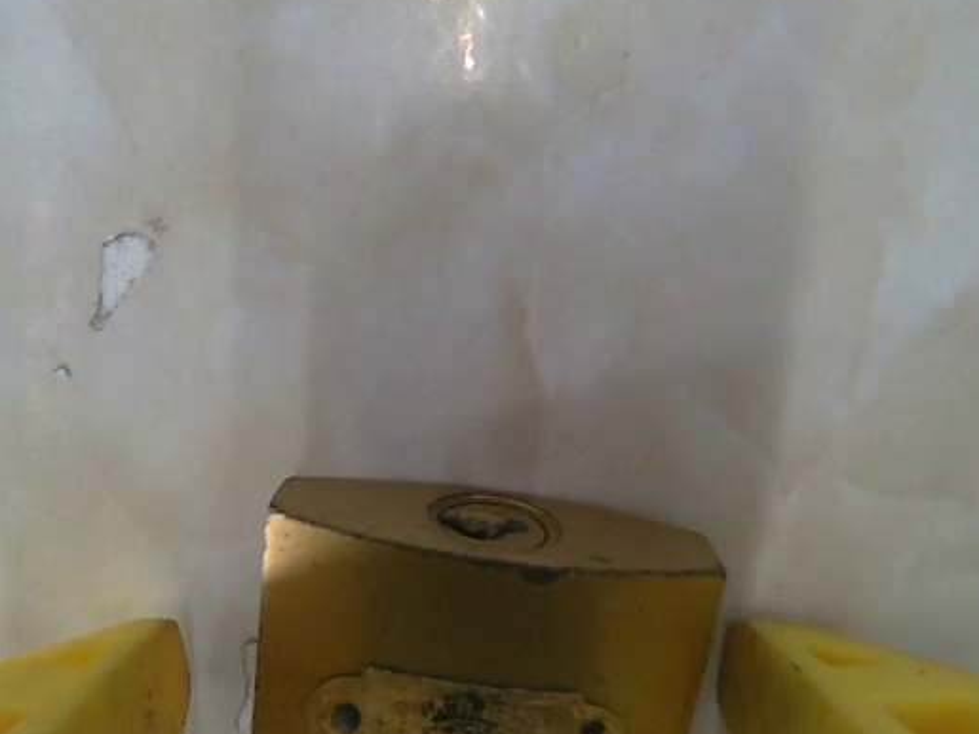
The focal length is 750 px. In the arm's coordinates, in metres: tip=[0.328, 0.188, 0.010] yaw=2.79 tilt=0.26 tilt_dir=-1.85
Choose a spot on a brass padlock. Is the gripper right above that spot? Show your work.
Brass padlock: pixel (481, 676)
Going straight down, the gripper lands at: (457, 659)
Gap right in the image ≈ 0.003 m
Gap up in the image ≈ 0.009 m, ignoring height (the point only appears below the landing spot because of the viewpoint)
Image right, in the arm's axes = (cos(yaw), sin(yaw)) = (cos(2.79), sin(2.79)) = (-0.939, 0.344)
Image up, in the arm's axes = (-sin(yaw), cos(yaw)) = (-0.344, -0.939)
Move = gap right * image right + gap up * image up = 0.003 * (-0.939, 0.344) + 0.009 * (-0.344, -0.939) = (-0.006, -0.007) m
Goal = tip + move = (0.328, 0.188) + (-0.006, -0.007) = (0.322, 0.181) m
Length of the move = sqrt((-0.006)^2 + (-0.007)^2) = 0.009 m
Lined up (within 0.02 m)? 0.009 < 0.02, so yes
